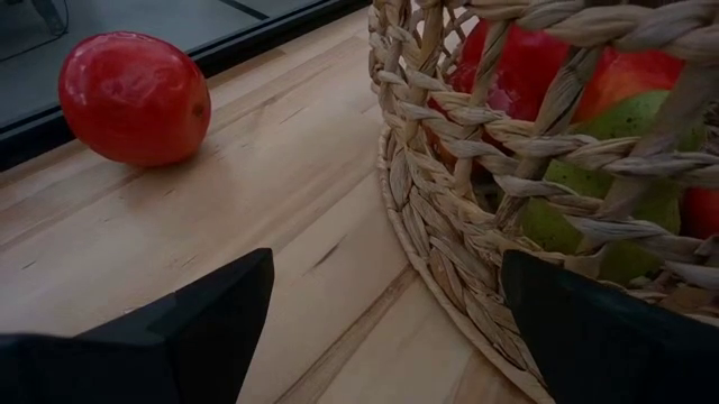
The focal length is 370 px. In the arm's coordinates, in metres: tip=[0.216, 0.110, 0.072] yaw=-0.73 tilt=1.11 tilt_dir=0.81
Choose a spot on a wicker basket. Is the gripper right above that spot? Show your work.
Wicker basket: at (433, 223)
Going straight down, the gripper lands at: (375, 362)
Offset right in the picture ≈ 0.034 m
Offset up in the picture ≈ 0.076 m
Picture right, in the arm's axes = (cos(yaw), sin(yaw)) = (cos(-0.73), sin(-0.73)) = (0.745, -0.667)
Picture up, in the arm's axes = (-sin(yaw), cos(yaw)) = (0.667, 0.745)
Move = offset right × picture right + offset up × picture up = 0.034 × (0.745, -0.667) + 0.076 × (0.667, 0.745) = (0.076, 0.034) m
Goal = tip + move = (0.216, 0.110) + (0.076, 0.034) = (0.292, 0.144) m
Distance to move = √(0.076² + 0.034²) = 0.083 m
Lined up (within 0.02 m)? 0.083 ≥ 0.02, so no
